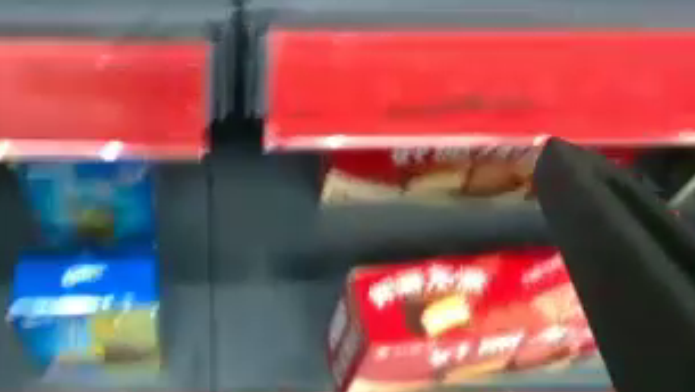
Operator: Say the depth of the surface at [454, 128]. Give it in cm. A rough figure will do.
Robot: approximately 29 cm
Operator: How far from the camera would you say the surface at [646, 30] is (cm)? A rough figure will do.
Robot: approximately 28 cm
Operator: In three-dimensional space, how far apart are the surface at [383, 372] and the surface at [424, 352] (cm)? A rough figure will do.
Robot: approximately 4 cm
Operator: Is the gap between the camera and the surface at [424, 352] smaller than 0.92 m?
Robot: yes
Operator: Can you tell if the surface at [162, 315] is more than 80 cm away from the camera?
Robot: no
